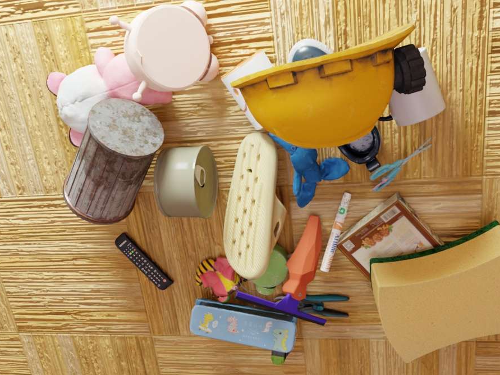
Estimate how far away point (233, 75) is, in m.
0.807
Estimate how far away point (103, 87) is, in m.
0.854
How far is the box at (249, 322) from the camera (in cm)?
101.4
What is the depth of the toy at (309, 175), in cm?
87.5
